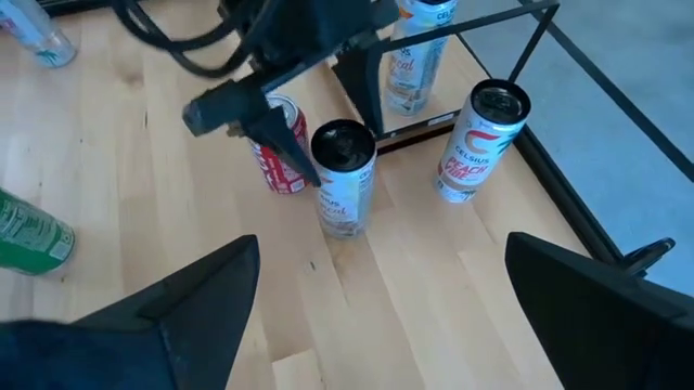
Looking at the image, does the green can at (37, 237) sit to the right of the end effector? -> No
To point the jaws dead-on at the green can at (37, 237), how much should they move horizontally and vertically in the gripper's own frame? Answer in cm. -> 33.2 cm to the left / 11.4 cm down
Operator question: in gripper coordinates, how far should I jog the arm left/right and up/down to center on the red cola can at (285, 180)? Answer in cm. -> 8.2 cm to the left / 7.4 cm down
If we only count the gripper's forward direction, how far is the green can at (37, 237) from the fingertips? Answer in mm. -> 228 mm
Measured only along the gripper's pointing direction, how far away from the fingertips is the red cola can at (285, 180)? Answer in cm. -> 29.7 cm
